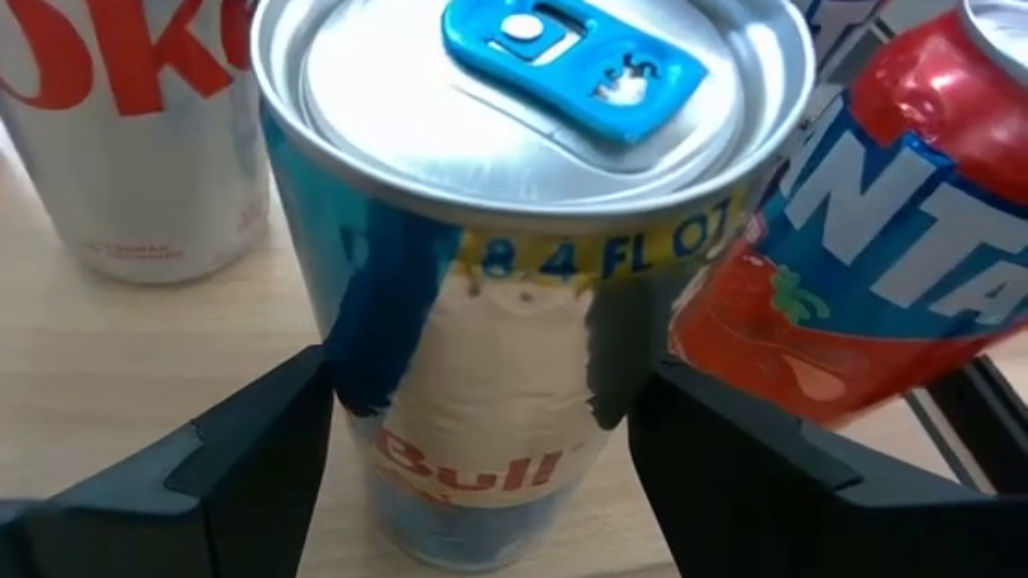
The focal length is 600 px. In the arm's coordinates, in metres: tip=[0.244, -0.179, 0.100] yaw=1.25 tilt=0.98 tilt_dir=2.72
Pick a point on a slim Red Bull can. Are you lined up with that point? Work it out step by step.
Slim Red Bull can: pixel (536, 95)
Spot straight below the gripper: (490, 376)
Error right in the picture: about -0.008 m (measured parallel to the ground, though from here the point appears right of the landing spot)
Error up in the picture: about 0.007 m
Picture right, in the arm's axes = (cos(yaw), sin(yaw)) = (cos(1.25), sin(1.25)) = (0.315, 0.949)
Picture up, in the arm's axes = (-sin(yaw), cos(yaw)) = (-0.949, 0.315)
Move = error right * picture right + error up * picture up = -0.008 * (0.315, 0.949) + 0.007 * (-0.949, 0.315) = (-0.009, -0.005) m
New position = tip + move = (0.244, -0.179) + (-0.009, -0.005) = (0.235, -0.184) m
Length of the move = sqrt((-0.009)^2 + (-0.005)^2) = 0.010 m
Lined up (within 0.02 m)? 0.010 < 0.02, so yes
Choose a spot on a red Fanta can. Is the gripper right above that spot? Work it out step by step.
Red Fanta can: pixel (865, 289)
Spot straight below the gripper: (490, 376)
Error right in the picture: about 0.086 m
Error up in the picture: about 0.026 m
Picture right, in the arm's axes = (cos(yaw), sin(yaw)) = (cos(1.25), sin(1.25)) = (0.315, 0.949)
Picture up, in the arm's axes = (-sin(yaw), cos(yaw)) = (-0.949, 0.315)
Move = error right * picture right + error up * picture up = 0.086 * (0.315, 0.949) + 0.026 * (-0.949, 0.315) = (0.002, 0.090) m
New position = tip + move = (0.244, -0.179) + (0.002, 0.090) = (0.246, -0.089) m
Length of the move = sqrt(0.002^2 + 0.090^2) = 0.090 m
Lined up (within 0.02 m)? 0.090 >= 0.02, so no
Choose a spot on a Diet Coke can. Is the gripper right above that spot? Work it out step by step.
Diet Coke can: pixel (104, 26)
Spot straight below the gripper: (490, 376)
Error right in the picture: about -0.077 m
Error up in the picture: about 0.054 m
Picture right, in the arm's axes = (cos(yaw), sin(yaw)) = (cos(1.25), sin(1.25)) = (0.315, 0.949)
Picture up, in the arm's axes = (-sin(yaw), cos(yaw)) = (-0.949, 0.315)
Move = error right * picture right + error up * picture up = -0.077 * (0.315, 0.949) + 0.054 * (-0.949, 0.315) = (-0.076, -0.056) m
New position = tip + move = (0.244, -0.179) + (-0.076, -0.056) = (0.168, -0.235) m
Length of the move = sqrt((-0.076)^2 + (-0.056)^2) = 0.094 m
Lined up (within 0.02 m)? 0.094 >= 0.02, so no
